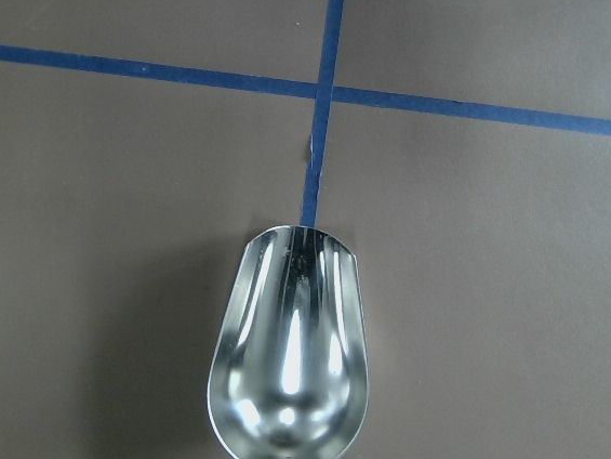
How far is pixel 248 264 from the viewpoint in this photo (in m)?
0.324

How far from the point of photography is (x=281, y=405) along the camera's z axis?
1.041ft

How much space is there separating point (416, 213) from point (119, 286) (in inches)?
8.10

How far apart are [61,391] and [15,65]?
0.723ft

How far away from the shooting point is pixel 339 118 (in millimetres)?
329

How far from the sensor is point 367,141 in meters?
0.330

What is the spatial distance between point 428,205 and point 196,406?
20.9cm

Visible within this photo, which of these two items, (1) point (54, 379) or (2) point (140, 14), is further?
(1) point (54, 379)

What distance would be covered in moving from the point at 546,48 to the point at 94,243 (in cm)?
32.5

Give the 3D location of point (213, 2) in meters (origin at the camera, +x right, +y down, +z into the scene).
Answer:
(-0.060, -0.147, 0.320)

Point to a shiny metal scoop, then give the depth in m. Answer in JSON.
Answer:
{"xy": [290, 370], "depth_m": 0.316}

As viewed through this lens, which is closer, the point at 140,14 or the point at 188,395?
the point at 140,14

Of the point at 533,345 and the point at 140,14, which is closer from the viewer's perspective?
the point at 140,14

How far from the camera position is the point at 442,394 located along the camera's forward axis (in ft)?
1.138

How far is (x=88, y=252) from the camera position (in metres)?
0.333

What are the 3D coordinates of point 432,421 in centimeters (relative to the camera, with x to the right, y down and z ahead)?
(8.7, 13.2, 34.8)

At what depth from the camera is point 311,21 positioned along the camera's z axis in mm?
322

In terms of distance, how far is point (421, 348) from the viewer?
344 millimetres
